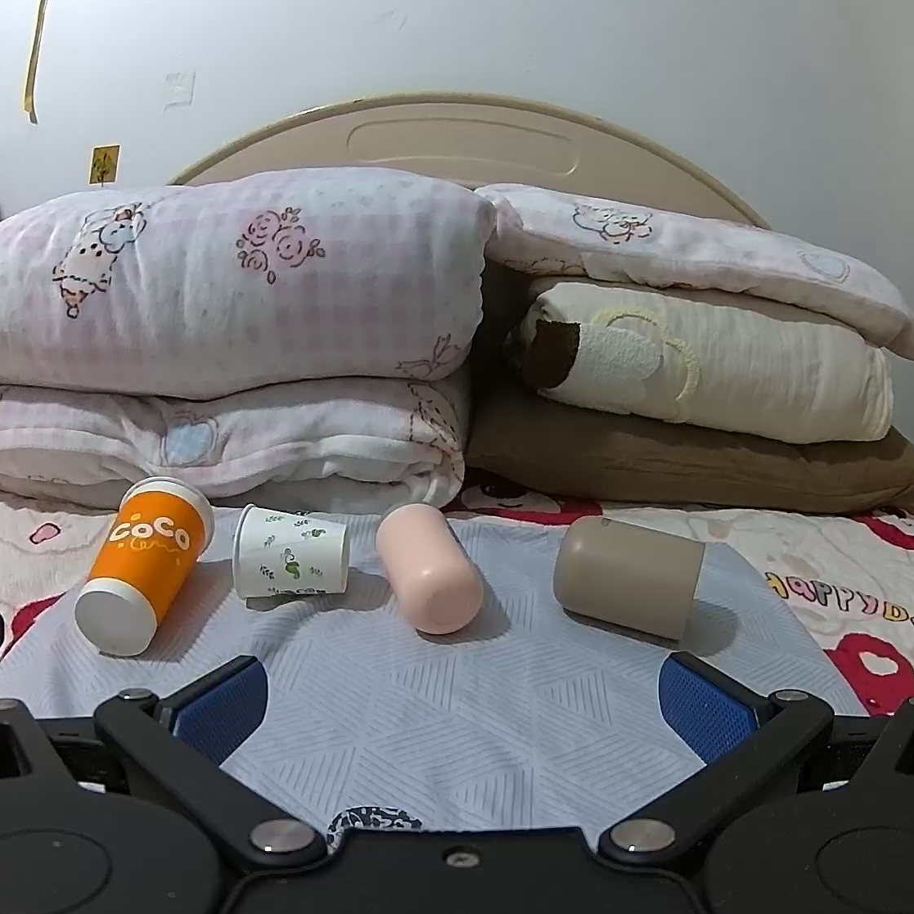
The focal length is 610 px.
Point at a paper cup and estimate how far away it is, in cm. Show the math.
Position in the image: (281, 550)
Edges: (233, 552), (348, 552)
Span in pixels = 348 - 233 = 115 px
Real span ≈ 8.6 cm
Depth = focal length × real span / span in pixels = 610 × 8.6 / 115 = 45.6 cm
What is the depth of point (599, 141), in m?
0.909
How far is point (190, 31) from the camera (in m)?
0.880
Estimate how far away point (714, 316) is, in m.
0.641
